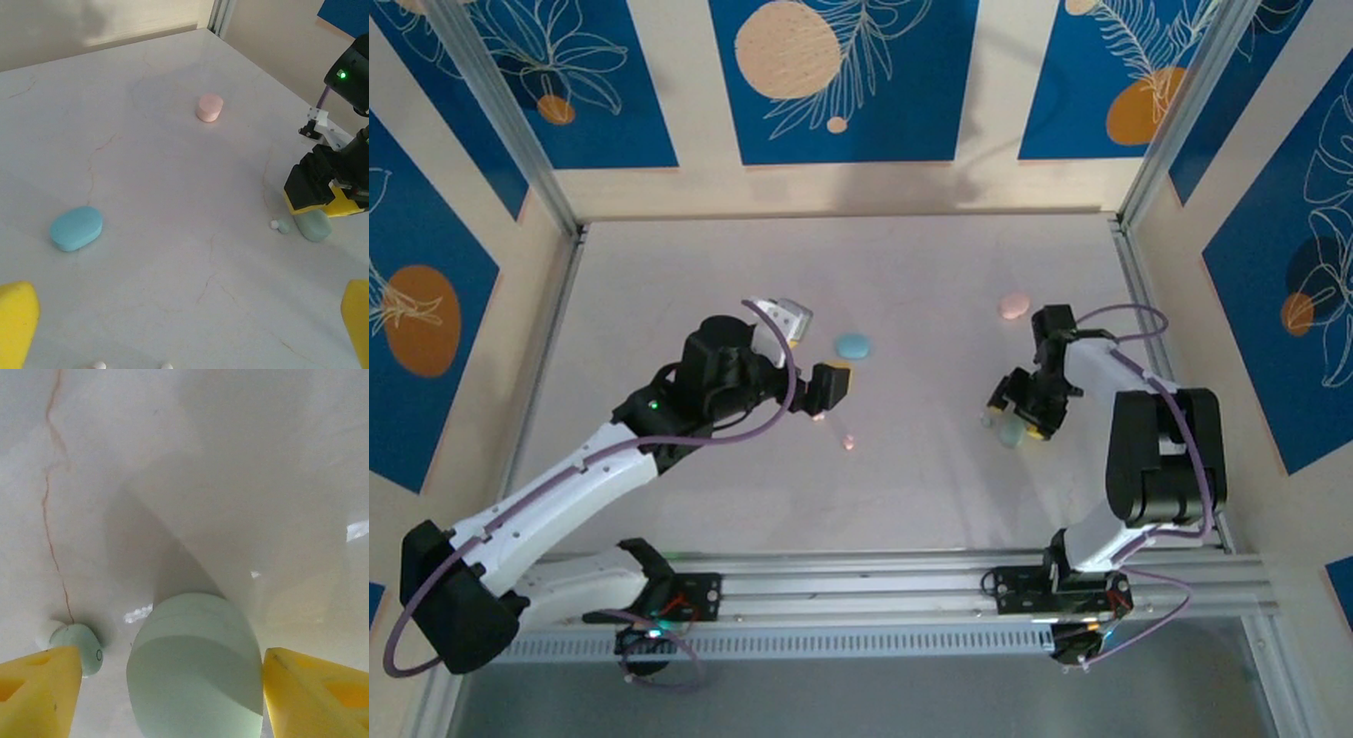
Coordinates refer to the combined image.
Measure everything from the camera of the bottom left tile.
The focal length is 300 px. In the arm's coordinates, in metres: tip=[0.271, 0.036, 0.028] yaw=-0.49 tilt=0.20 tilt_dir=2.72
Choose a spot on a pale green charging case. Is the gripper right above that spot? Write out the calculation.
Pale green charging case: pixel (194, 669)
Where the gripper would land: (172, 661)
Gap right in the image ≈ 0.008 m
Gap up in the image ≈ 0.017 m, ignoring height (the point only appears below the landing spot because of the viewpoint)
Image right, in the arm's axes = (cos(yaw), sin(yaw)) = (cos(-0.49), sin(-0.49)) = (0.882, -0.471)
Image up, in the arm's axes = (-sin(yaw), cos(yaw)) = (0.471, 0.882)
Move = gap right * image right + gap up * image up = 0.008 * (0.882, -0.471) + 0.017 * (0.471, 0.882) = (0.015, 0.011) m
Target = tip + move = (0.271, 0.036) + (0.015, 0.011) = (0.286, 0.047) m
Distance to move = sqrt(0.015^2 + 0.011^2) = 0.019 m
Lined up (within 0.02 m)? 0.019 < 0.02, so yes
